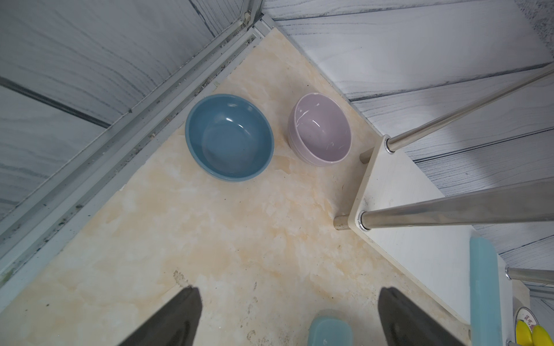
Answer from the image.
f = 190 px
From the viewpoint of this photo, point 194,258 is 25 centimeters away.
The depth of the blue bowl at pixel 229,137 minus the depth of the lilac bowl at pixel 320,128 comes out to -6 centimeters.
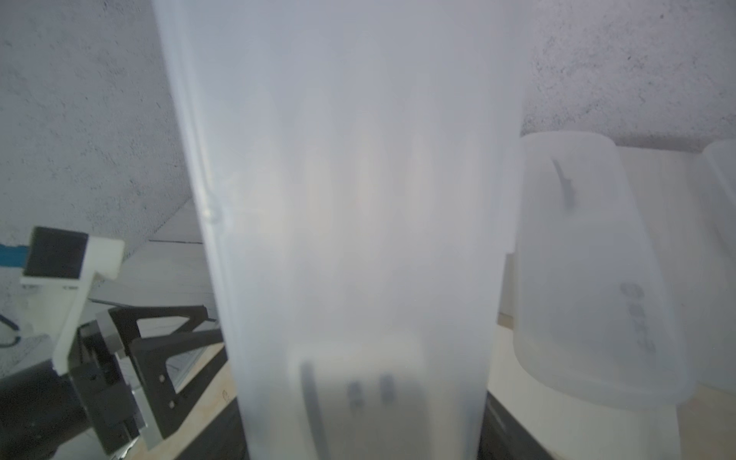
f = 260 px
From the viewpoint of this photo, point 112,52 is 41 centimeters away.
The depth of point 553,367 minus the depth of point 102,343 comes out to -4 centimeters.
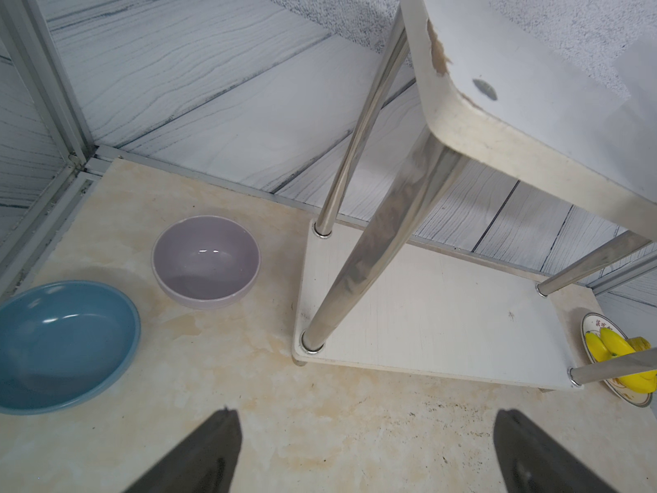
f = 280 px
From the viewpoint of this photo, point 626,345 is 48 centimeters away.
